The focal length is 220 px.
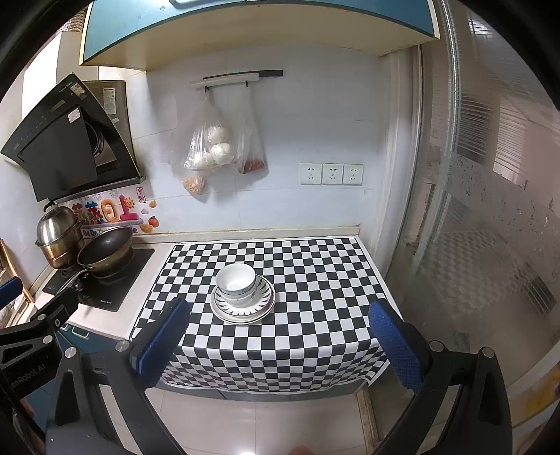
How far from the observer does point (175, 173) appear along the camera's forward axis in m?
0.908

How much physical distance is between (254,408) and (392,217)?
4.395ft

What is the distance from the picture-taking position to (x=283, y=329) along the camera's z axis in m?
0.634

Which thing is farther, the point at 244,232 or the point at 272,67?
the point at 244,232

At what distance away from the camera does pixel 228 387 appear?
725 millimetres

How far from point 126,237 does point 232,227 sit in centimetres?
58.1

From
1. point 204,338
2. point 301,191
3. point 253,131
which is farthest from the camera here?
point 301,191

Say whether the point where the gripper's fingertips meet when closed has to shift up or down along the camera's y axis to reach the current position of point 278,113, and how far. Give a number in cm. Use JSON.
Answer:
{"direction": "up", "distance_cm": 54.6}

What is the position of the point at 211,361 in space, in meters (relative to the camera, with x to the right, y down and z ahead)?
(-0.223, 0.405, 0.583)

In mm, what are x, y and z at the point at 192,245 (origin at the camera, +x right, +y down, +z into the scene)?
(-445, 51, 1026)

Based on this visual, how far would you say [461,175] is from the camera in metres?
0.496

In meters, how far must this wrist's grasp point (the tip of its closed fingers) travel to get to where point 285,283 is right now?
0.698

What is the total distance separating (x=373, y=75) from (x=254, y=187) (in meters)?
0.781

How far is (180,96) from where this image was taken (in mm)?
706

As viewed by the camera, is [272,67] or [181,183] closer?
[272,67]

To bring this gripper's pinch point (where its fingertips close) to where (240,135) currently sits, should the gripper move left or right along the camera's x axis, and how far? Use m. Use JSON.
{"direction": "left", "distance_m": 0.154}

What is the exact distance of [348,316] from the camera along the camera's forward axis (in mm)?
674

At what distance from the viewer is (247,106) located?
75.2 cm

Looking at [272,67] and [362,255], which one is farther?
[362,255]

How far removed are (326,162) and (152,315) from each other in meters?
0.962

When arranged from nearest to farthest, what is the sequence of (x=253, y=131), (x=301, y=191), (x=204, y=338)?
1. (x=204, y=338)
2. (x=253, y=131)
3. (x=301, y=191)

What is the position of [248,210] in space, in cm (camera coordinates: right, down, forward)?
(-15.8, -12.3, 104.7)

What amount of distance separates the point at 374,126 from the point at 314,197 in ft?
1.512

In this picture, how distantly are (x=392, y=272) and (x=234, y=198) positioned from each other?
89.2 cm

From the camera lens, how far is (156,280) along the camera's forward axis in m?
0.797

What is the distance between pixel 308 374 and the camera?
0.653 m

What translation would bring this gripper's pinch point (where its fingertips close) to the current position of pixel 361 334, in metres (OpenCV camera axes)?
(0.257, 0.281, 0.483)
